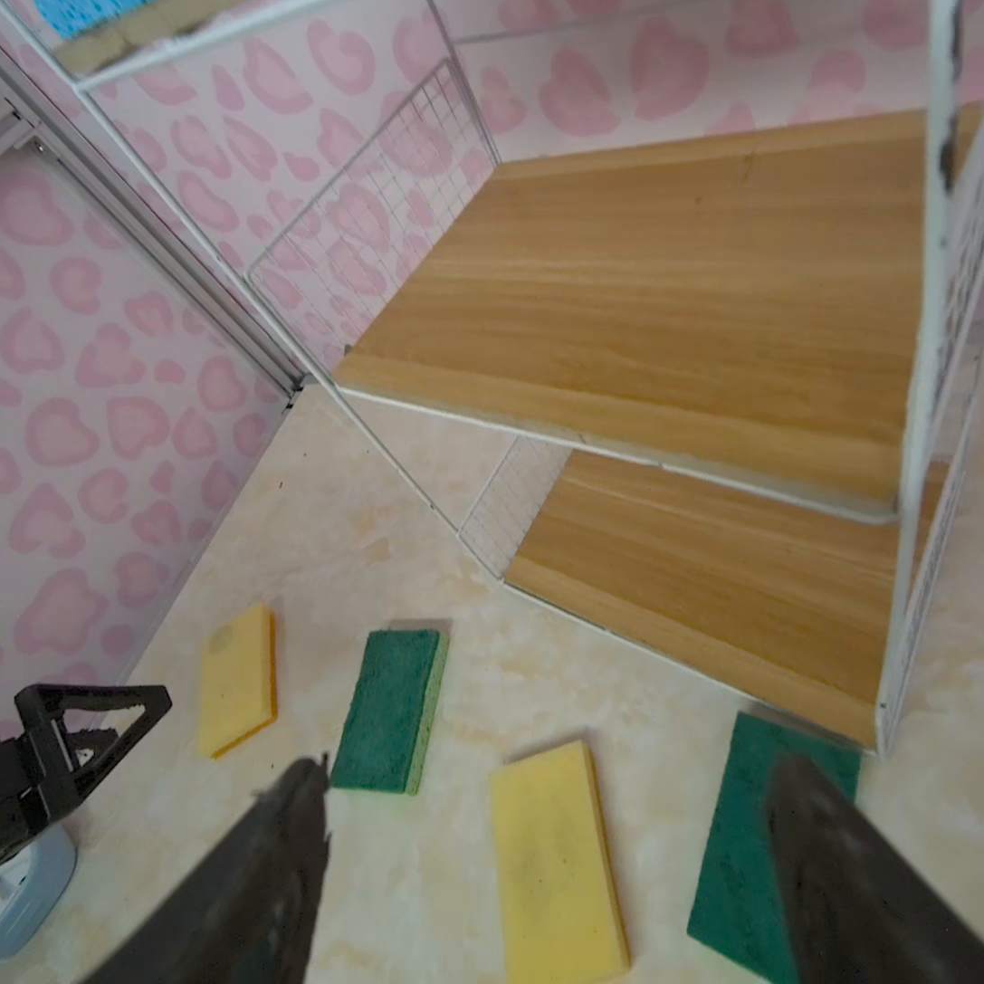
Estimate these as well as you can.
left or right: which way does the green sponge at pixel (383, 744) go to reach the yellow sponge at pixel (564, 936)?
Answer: right
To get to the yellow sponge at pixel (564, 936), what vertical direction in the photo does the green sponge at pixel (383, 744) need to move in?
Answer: down
